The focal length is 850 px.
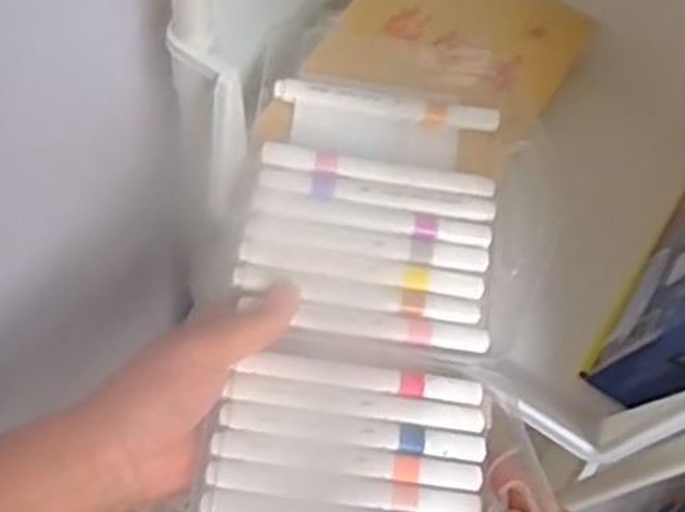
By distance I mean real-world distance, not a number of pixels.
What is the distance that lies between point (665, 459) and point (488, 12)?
0.281 meters

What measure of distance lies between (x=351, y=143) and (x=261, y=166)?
0.195 feet

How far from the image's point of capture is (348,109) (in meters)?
0.498

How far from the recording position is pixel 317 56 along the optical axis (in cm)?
51.9

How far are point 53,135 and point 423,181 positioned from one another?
195mm

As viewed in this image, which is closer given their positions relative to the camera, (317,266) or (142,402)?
(142,402)

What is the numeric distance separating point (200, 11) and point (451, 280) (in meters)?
0.181

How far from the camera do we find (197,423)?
15.20 inches

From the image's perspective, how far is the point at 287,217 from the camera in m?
0.457

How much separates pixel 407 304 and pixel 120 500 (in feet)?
0.565

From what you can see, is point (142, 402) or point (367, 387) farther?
point (367, 387)

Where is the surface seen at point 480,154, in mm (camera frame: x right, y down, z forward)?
(76, -56, 505)

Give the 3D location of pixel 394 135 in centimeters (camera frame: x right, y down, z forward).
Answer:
(2.8, -6.7, 50.1)

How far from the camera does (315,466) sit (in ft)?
1.289

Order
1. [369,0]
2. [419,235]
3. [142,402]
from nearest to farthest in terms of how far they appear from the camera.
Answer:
[142,402] < [419,235] < [369,0]

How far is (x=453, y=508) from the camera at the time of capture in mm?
387

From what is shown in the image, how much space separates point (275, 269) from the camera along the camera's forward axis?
17.29 inches

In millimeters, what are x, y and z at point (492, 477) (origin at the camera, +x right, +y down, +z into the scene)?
(71, 106, 408)

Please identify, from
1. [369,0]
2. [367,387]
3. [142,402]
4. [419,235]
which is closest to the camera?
[142,402]

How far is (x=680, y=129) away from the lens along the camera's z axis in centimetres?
54.3

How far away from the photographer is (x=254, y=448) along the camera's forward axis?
394mm

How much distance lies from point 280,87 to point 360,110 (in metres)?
0.047

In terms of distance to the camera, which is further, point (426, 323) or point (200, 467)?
point (426, 323)
